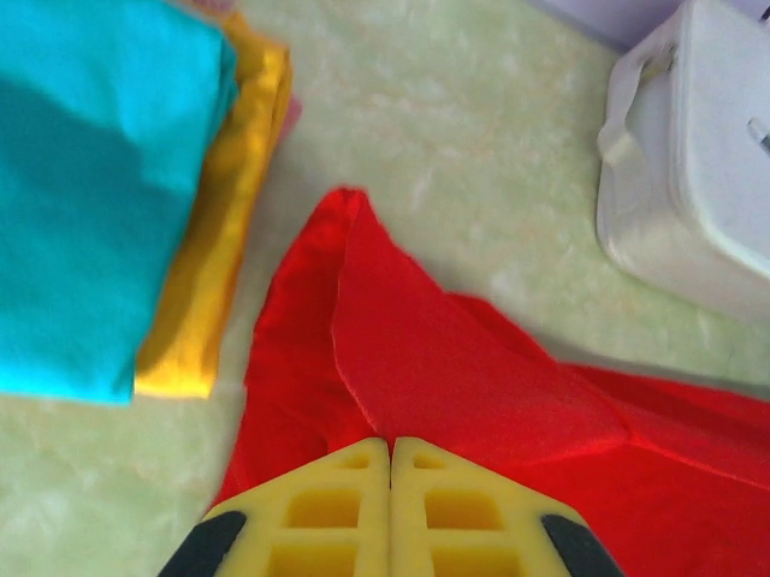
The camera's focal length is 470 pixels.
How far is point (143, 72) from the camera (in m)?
0.21
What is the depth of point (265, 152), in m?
0.27
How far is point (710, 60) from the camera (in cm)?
40.2
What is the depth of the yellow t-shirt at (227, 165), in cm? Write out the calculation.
True span ≈ 20.1 cm
Edges: (173, 397), (259, 34)
Apparent span = √((259 − 173)² + (397 − 34)²) = 373 px
Depth = focal length × true span / apparent span = 470 × 20.1 / 373 = 25.3 cm
